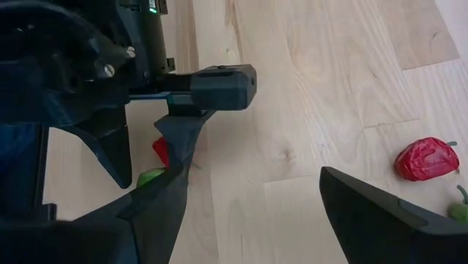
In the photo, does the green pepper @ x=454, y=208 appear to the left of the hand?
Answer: No
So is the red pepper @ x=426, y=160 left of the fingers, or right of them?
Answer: Right
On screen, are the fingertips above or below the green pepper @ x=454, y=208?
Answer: Above
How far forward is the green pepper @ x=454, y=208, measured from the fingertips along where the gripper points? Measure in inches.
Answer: 2.0in
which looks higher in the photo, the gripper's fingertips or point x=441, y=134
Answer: Point x=441, y=134
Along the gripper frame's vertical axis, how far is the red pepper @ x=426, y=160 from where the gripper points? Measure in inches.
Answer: Down by 0.9in
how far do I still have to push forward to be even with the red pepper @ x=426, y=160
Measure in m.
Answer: 0.058m
